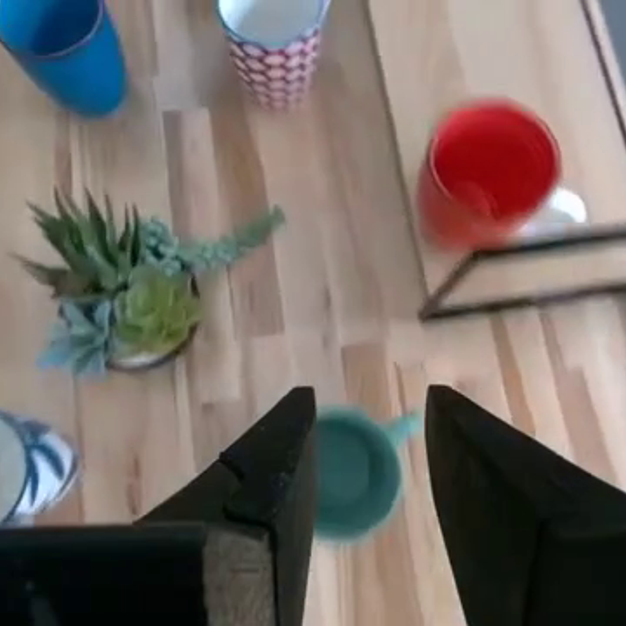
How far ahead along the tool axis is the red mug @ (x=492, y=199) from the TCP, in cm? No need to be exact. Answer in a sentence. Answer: The forward offset of the red mug @ (x=492, y=199) from the gripper's fingertips along the tool axis is 34 centimetres.
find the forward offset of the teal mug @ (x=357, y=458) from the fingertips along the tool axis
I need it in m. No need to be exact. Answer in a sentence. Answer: Measured along the approach axis, the fingertips are short of the teal mug @ (x=357, y=458) by 0.29 metres.
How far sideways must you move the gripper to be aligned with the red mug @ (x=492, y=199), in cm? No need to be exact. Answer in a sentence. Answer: Lining my fingers up with the red mug @ (x=492, y=199) takes a sideways move of 12 centimetres to the right.
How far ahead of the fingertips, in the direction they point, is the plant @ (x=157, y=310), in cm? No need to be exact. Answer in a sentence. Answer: To be level with the plant @ (x=157, y=310), the gripper must still advance 29 centimetres.
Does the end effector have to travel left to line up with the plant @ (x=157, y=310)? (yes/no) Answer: Yes.
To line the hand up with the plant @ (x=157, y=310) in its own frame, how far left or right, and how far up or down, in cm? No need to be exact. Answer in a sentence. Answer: To line the gripper up with the plant @ (x=157, y=310) in its own frame, it should move 13 centimetres to the left and 9 centimetres down.
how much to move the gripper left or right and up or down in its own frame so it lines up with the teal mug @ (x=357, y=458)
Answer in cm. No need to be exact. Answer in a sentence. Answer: The alignment correction needed for the teal mug @ (x=357, y=458) in the gripper's frame is 2 centimetres to the right and 21 centimetres down.
